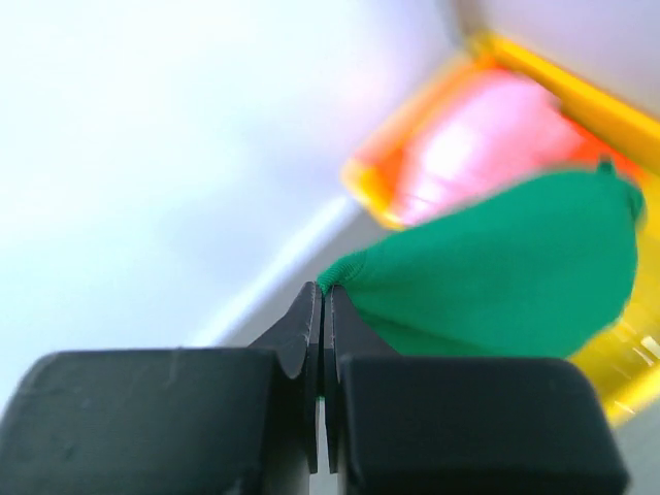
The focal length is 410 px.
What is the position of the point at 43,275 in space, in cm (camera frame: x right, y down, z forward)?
(-30.5, 3.1, 42.3)

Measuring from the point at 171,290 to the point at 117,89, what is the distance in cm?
27.1

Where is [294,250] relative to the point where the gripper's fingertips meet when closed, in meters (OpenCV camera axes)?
(-0.052, -0.013, 0.449)

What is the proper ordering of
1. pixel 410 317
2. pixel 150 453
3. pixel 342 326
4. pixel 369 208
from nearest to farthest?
pixel 150 453 → pixel 342 326 → pixel 410 317 → pixel 369 208

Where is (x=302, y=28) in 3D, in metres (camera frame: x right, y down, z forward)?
(-0.028, -0.208, 0.381)

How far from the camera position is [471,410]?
0.03 m

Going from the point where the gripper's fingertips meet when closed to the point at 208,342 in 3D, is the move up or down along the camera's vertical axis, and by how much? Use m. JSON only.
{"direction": "down", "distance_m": 0.137}

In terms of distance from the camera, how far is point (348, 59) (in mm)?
428

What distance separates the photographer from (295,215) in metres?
0.55

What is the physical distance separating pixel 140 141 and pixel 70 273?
176mm

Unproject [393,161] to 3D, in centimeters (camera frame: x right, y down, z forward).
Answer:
(8.0, -11.1, 52.2)

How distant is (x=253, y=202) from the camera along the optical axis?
497mm

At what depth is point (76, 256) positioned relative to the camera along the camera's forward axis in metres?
0.43

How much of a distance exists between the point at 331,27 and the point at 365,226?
0.889ft

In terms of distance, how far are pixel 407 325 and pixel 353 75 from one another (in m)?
0.36

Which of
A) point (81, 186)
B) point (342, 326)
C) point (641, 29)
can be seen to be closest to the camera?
point (342, 326)

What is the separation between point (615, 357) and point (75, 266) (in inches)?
21.94

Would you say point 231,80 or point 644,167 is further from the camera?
point 644,167

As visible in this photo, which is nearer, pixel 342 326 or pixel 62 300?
pixel 342 326

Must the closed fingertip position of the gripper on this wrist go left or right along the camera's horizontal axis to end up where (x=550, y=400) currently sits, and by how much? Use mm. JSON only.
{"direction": "right", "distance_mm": 21}

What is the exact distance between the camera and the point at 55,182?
1.198 ft

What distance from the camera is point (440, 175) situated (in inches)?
18.49

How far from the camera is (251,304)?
634mm

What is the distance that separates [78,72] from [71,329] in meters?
0.32

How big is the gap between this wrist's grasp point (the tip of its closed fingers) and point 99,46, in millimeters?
299

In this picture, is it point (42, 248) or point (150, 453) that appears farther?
point (42, 248)

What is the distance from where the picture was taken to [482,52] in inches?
19.89
